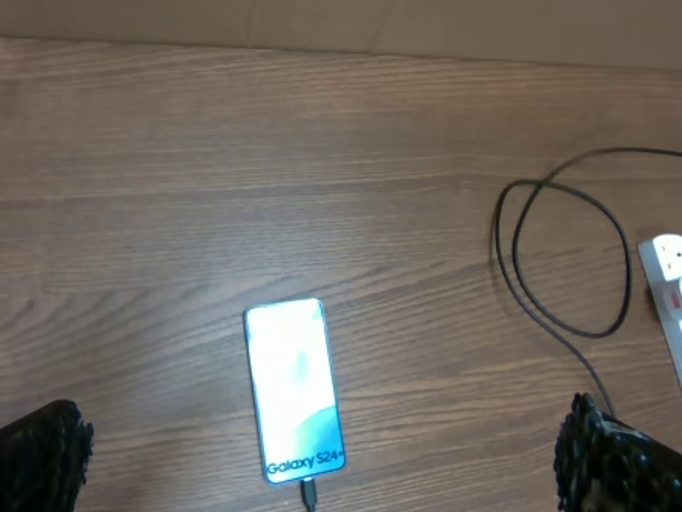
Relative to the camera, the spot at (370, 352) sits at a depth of 50.5 cm.
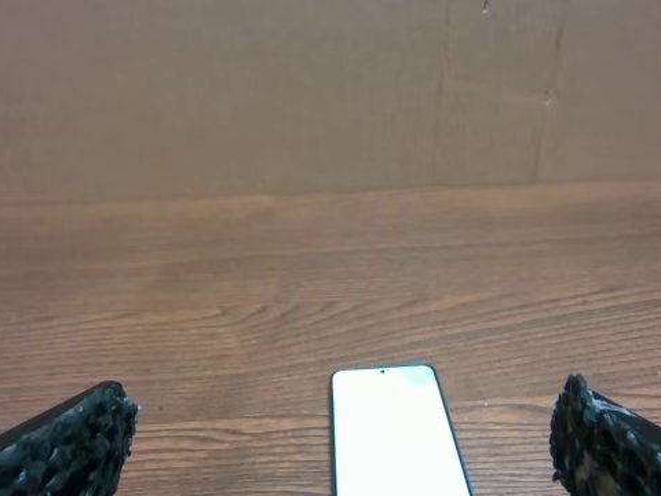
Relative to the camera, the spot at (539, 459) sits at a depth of 26.4 cm.
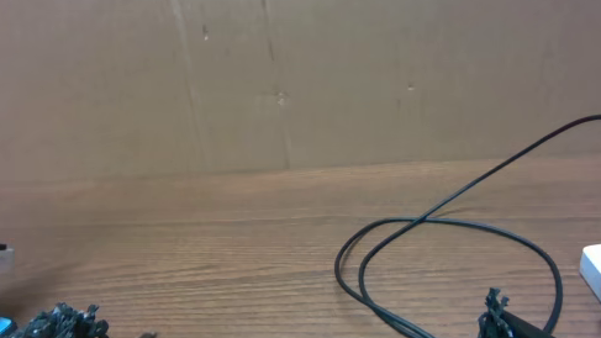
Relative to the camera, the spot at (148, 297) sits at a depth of 40.8 cm.
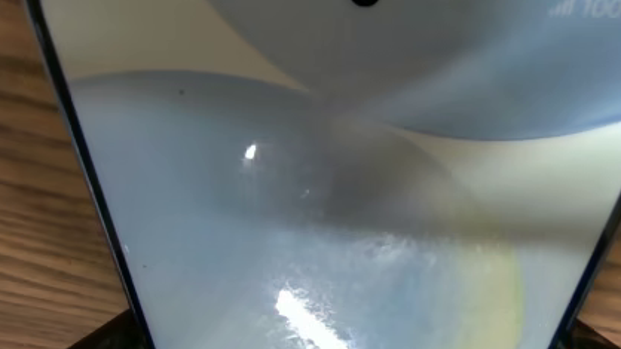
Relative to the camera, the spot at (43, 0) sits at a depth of 6.0 cm.
